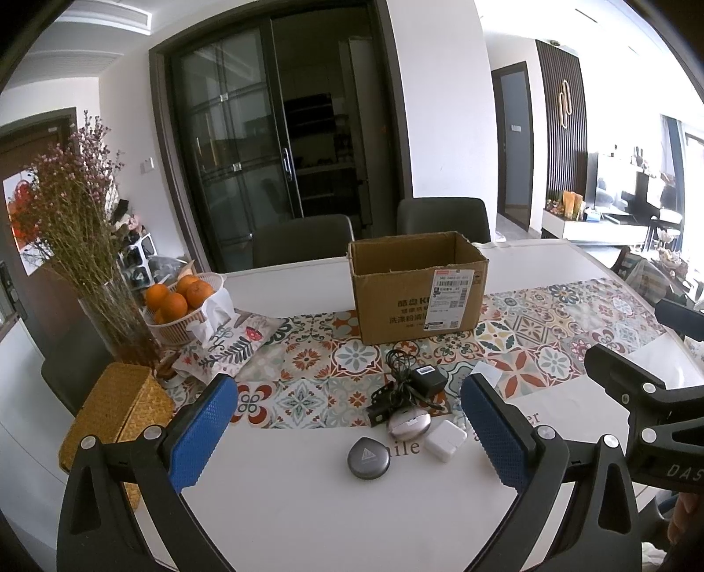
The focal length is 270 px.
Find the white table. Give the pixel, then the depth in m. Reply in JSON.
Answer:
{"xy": [308, 506], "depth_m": 0.270}

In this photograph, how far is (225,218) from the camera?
1.72 meters

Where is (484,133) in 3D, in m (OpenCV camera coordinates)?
(0.848, -1.038, 1.313)

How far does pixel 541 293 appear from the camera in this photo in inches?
22.21

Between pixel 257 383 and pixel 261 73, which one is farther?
pixel 261 73

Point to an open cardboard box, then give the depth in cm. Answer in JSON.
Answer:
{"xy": [416, 288], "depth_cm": 43.4}

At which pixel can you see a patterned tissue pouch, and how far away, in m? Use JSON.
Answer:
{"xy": [229, 348], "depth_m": 0.467}

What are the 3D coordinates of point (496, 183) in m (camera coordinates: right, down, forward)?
(0.978, -0.773, 1.492)

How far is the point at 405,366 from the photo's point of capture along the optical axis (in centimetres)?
45.5

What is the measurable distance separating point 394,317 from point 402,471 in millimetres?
258

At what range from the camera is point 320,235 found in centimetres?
90.0

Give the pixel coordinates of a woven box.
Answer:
(114,418)

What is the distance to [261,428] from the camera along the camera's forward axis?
0.38 m

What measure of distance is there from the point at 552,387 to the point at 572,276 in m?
0.46

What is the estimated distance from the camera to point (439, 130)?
1.32 meters

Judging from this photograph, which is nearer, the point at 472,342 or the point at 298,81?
the point at 472,342

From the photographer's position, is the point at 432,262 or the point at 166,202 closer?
the point at 432,262

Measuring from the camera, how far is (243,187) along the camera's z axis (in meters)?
1.61

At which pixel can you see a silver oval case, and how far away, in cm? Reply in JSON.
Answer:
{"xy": [408, 426], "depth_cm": 32.9}

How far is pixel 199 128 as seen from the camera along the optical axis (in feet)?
4.38

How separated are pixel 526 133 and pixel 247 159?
136.81 inches

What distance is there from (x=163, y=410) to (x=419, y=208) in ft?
3.35

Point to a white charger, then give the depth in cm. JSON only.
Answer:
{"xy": [444, 440], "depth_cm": 30.0}
